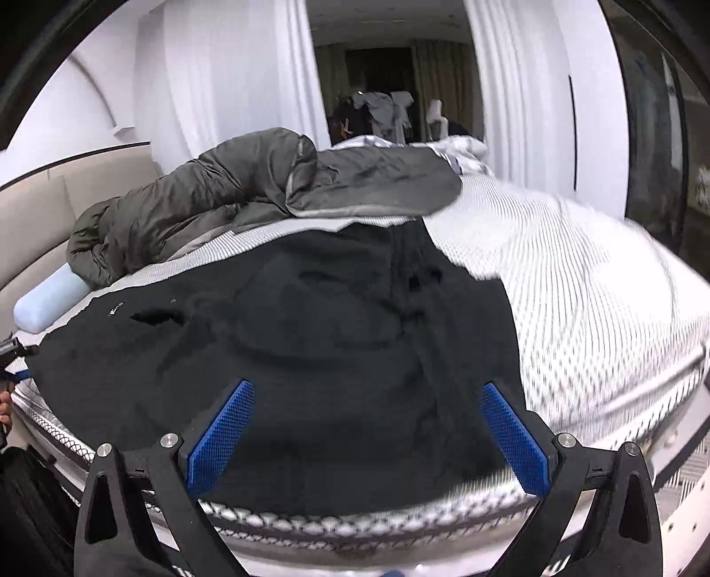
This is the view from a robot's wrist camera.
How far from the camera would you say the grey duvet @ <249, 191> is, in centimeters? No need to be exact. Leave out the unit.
90

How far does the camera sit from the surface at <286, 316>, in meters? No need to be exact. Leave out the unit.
0.24

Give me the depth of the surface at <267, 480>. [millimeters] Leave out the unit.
142

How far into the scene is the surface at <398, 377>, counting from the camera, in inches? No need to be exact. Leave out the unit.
7

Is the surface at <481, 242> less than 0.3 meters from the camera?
no

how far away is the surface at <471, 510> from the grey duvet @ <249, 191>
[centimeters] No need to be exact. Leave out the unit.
107

